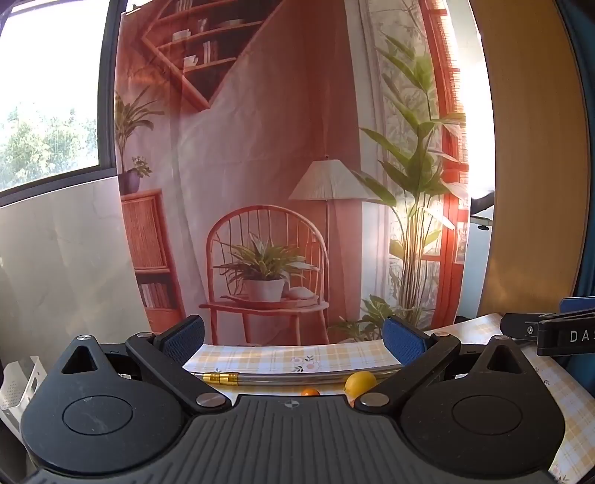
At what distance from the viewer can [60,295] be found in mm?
936

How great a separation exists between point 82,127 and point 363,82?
4.313 ft

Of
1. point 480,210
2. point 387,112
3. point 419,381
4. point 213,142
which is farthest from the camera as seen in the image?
point 480,210

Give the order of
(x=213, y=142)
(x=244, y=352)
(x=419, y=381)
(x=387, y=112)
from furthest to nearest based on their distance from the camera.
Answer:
(x=213, y=142), (x=387, y=112), (x=244, y=352), (x=419, y=381)

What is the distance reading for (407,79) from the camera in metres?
0.696

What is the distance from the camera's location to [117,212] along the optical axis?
106.9 cm

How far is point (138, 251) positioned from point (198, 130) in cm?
49.8

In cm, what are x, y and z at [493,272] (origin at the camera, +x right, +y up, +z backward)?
(61.7, -6.5, -68.9)

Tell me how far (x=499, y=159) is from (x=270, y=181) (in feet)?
2.293

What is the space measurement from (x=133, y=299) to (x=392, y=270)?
1154 millimetres

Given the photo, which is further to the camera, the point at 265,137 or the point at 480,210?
the point at 480,210

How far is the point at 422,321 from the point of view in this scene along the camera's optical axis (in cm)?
92.0

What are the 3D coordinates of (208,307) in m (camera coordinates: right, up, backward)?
(-0.313, -0.210, -0.988)

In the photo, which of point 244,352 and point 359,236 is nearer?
point 244,352

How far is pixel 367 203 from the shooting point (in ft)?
2.723

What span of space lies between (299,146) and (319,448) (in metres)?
0.826

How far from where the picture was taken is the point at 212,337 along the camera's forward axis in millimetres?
1030

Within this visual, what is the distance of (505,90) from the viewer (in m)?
0.510

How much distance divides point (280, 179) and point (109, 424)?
82.6cm

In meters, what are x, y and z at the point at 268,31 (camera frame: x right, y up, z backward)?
(-0.075, 0.694, -0.677)

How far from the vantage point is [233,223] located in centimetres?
88.2

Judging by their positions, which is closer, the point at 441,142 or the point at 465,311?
the point at 441,142

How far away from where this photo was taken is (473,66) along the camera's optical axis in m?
0.661
